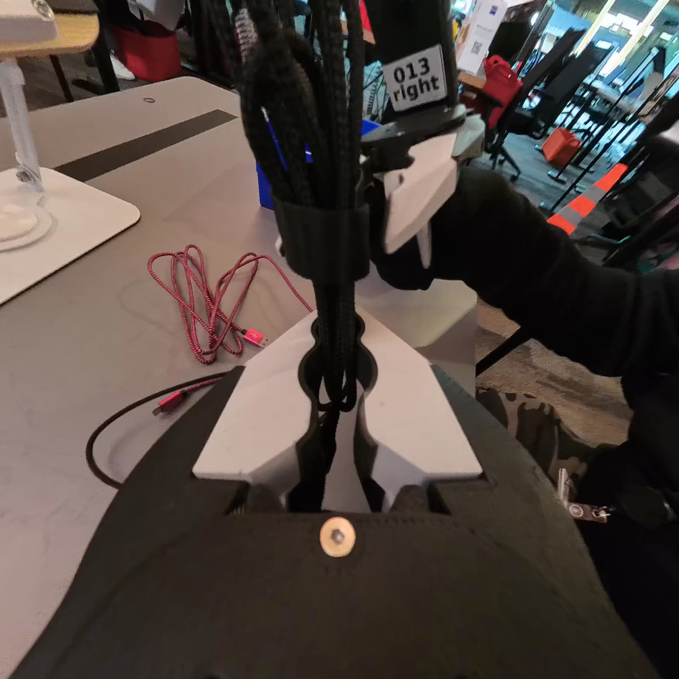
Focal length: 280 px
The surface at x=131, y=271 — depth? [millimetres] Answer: Close to 318 millimetres.
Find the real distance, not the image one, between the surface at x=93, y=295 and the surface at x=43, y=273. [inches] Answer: Just about 2.1 inches.
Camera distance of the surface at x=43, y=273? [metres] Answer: I'd estimate 0.286 metres.
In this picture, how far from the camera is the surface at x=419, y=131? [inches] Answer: That's 7.0 inches.
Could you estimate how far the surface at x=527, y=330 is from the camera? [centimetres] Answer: Roughly 33.8 centimetres from the viewpoint.
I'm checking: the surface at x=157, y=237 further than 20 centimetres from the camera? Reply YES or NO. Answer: YES
